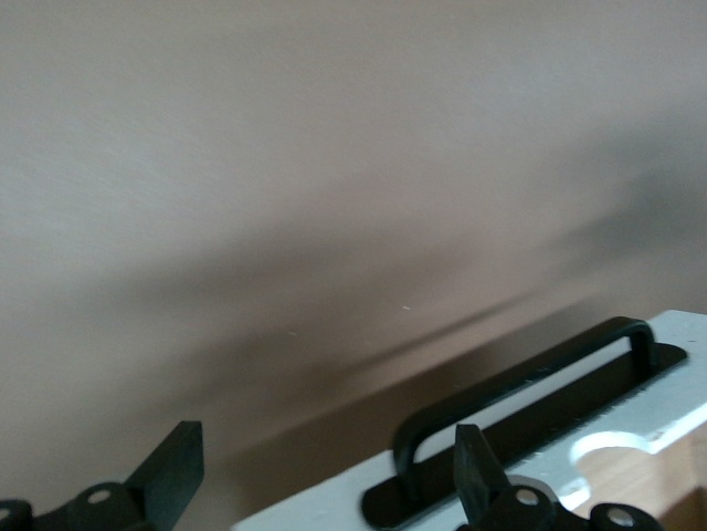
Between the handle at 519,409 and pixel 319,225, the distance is 18.1 centimeters.
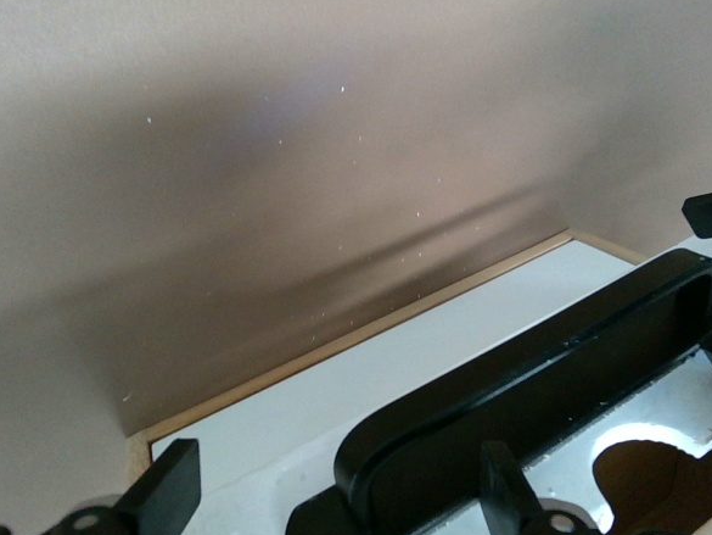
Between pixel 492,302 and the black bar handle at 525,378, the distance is 17.1 centimeters.
